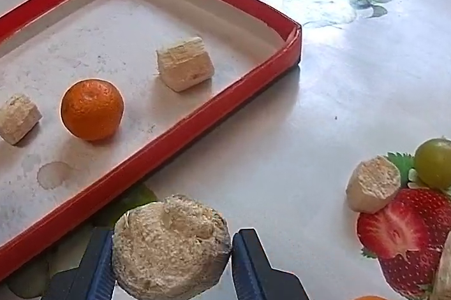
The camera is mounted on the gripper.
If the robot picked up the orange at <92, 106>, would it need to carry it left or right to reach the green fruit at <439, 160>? right
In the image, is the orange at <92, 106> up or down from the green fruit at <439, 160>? up
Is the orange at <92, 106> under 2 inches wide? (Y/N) Y
